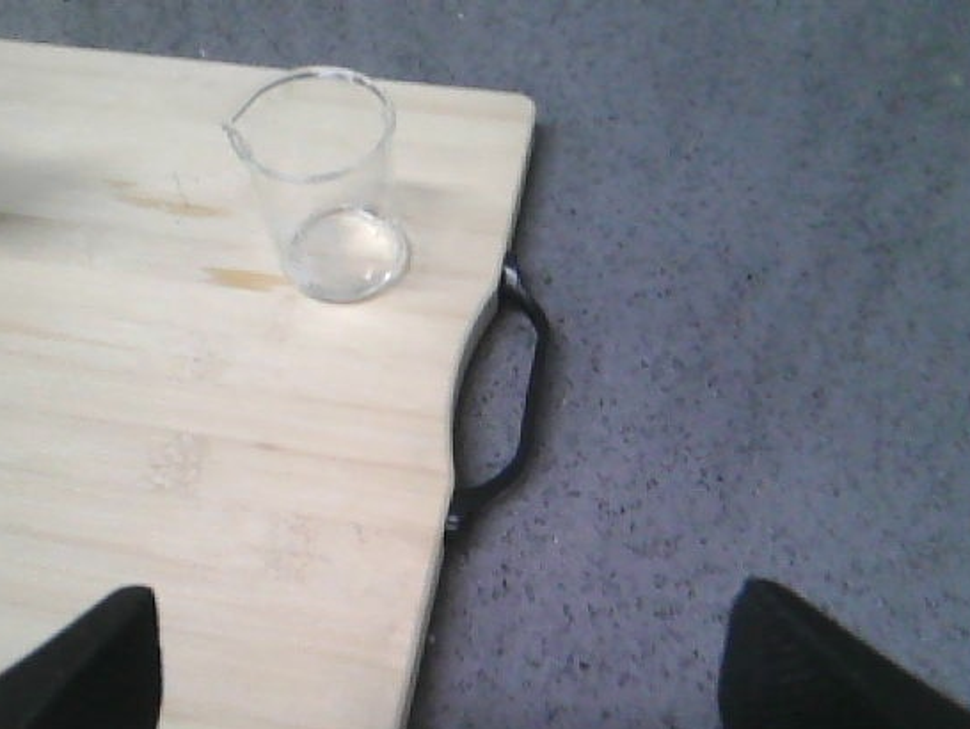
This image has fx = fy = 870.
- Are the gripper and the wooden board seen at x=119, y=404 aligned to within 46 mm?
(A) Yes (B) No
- (B) No
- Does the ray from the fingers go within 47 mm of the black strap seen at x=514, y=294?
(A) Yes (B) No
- (A) Yes
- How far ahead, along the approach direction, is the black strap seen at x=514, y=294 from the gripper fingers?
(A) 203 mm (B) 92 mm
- (A) 203 mm
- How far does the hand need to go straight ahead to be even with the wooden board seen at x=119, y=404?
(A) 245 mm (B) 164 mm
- (B) 164 mm
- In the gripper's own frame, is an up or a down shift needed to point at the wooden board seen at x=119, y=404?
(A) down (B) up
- (A) down
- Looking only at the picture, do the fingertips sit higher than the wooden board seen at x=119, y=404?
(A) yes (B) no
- (B) no
